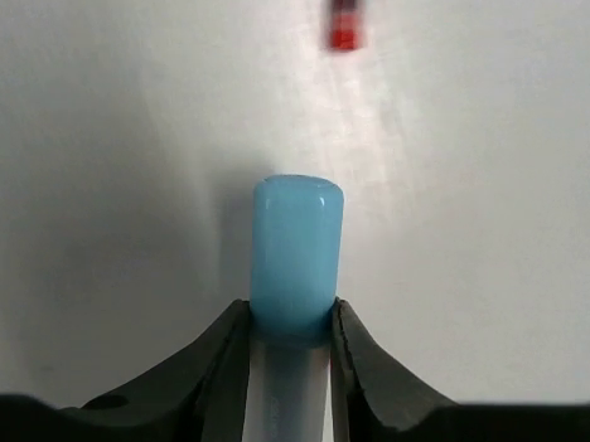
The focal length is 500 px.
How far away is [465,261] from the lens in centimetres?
18.9

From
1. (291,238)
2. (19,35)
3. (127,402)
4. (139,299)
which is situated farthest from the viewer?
(139,299)

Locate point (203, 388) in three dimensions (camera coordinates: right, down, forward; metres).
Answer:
(-0.015, 0.028, 0.081)

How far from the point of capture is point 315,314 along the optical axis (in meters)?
0.131

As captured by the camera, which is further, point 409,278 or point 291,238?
point 409,278

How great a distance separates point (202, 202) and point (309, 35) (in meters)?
0.065

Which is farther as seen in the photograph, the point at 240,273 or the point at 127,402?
the point at 240,273

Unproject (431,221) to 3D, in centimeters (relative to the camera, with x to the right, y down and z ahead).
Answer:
(5.1, 0.0, 18.3)

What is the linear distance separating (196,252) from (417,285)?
8.4cm

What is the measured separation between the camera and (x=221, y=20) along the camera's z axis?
0.524 ft

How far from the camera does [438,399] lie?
0.243 feet

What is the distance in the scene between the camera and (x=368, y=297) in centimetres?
18.5

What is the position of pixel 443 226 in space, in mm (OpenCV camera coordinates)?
(56, 2, 184)

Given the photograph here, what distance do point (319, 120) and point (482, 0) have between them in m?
0.069

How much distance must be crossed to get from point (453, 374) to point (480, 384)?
0.015m

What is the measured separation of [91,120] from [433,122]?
0.114m

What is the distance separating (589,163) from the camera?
0.619 feet

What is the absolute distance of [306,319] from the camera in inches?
5.14

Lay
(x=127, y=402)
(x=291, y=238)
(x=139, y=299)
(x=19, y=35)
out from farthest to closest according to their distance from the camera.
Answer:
(x=139, y=299) → (x=19, y=35) → (x=291, y=238) → (x=127, y=402)

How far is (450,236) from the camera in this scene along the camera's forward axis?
7.31 inches

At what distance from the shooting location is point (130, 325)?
0.571 ft

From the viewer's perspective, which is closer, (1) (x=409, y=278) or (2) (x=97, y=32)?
(2) (x=97, y=32)

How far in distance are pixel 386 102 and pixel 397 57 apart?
0.050ft
